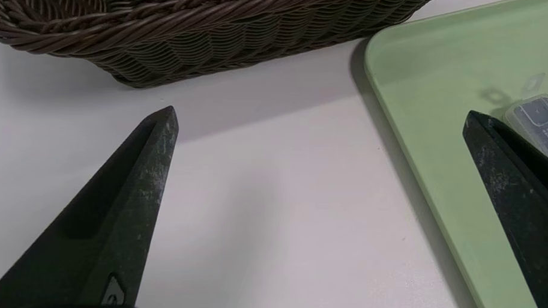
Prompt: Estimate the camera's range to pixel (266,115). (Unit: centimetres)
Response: Close to 27.5cm.

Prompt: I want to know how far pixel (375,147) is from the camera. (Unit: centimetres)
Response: About 26.4cm.

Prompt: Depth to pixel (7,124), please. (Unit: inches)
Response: Depth: 10.8in.

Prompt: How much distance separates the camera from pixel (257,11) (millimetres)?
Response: I'd estimate 190mm.

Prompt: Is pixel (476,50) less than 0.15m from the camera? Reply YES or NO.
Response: NO

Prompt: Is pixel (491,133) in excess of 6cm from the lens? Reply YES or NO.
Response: YES

